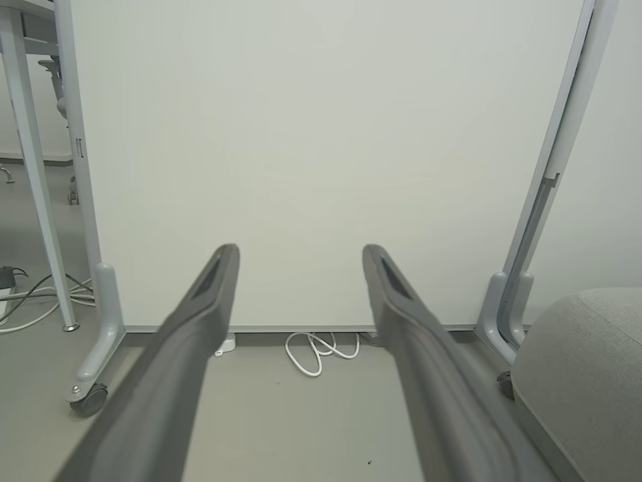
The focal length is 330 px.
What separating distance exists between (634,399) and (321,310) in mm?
578

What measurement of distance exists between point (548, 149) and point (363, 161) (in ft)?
1.41

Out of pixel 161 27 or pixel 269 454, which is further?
pixel 269 454

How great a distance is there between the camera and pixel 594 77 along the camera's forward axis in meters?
0.68

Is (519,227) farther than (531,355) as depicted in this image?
Yes

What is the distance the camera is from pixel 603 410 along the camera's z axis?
469mm

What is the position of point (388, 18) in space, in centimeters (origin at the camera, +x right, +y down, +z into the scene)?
(12.7, -41.4, 59.1)

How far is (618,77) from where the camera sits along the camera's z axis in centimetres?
68.1

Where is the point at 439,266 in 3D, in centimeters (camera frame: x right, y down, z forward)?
(29.4, 6.4, 82.2)

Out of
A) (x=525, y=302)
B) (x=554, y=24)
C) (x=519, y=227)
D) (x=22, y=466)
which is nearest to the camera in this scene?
(x=22, y=466)

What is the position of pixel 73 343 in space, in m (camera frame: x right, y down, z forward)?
(-0.631, 0.261, 0.805)

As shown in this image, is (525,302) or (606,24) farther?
(525,302)

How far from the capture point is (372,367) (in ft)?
2.74

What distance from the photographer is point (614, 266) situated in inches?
35.07

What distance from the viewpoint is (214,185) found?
2.197 ft

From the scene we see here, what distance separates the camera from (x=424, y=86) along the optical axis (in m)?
0.65

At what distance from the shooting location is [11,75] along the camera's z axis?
65.2 centimetres

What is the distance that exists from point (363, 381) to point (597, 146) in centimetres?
77.2

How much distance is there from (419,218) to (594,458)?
1.641 feet

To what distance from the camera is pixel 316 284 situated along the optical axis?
31.35 inches

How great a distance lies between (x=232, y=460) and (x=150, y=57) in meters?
0.75

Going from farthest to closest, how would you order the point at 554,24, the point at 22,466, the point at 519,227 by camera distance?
1. the point at 519,227
2. the point at 554,24
3. the point at 22,466

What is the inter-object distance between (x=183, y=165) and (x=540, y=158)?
0.78m
